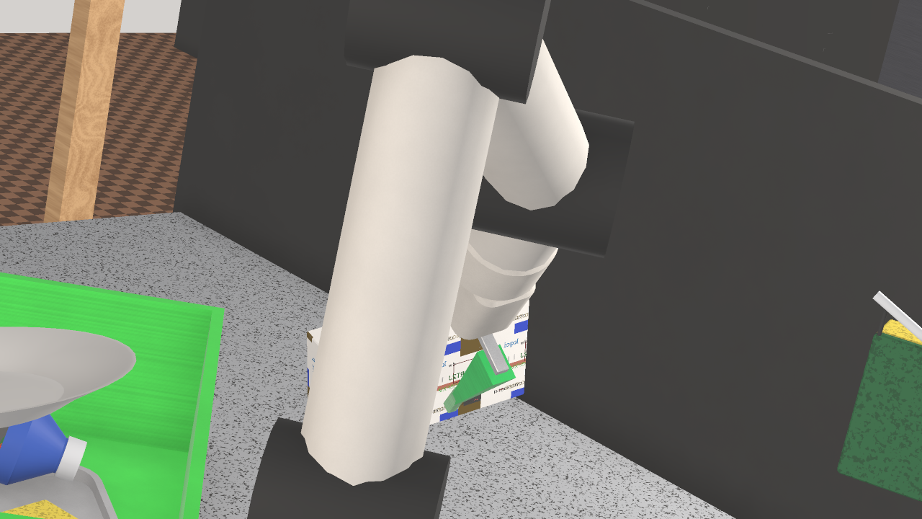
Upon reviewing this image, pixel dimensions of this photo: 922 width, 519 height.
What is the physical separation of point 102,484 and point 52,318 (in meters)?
0.143

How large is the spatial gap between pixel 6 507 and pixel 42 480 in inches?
2.12

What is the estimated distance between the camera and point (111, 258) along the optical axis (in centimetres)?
194.5

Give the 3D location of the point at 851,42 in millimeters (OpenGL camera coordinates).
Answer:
(917, 511, -4774)

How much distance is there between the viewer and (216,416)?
5.363 ft

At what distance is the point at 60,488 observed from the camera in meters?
1.443

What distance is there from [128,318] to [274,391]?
0.739 ft

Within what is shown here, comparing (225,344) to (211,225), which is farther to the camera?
(211,225)

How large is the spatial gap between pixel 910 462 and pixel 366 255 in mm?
376

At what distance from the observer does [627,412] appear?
171.7 cm

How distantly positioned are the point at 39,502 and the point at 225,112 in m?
0.768

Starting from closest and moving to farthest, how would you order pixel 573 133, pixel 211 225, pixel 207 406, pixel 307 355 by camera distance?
1. pixel 573 133
2. pixel 207 406
3. pixel 307 355
4. pixel 211 225

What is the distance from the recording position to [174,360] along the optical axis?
5.006ft

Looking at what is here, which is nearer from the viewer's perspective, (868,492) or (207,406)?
(207,406)

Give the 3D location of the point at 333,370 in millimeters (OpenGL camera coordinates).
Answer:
(-66, -58, -1055)

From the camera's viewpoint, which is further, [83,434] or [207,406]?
[83,434]

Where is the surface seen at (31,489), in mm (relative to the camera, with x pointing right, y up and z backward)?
(-303, -162, -1432)

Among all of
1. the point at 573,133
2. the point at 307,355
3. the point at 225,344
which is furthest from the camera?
the point at 225,344

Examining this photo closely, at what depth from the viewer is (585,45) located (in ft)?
5.631

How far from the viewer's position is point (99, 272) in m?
1.902

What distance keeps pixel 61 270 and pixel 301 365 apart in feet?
0.882

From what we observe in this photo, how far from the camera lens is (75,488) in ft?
4.749

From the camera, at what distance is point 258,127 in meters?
2.025
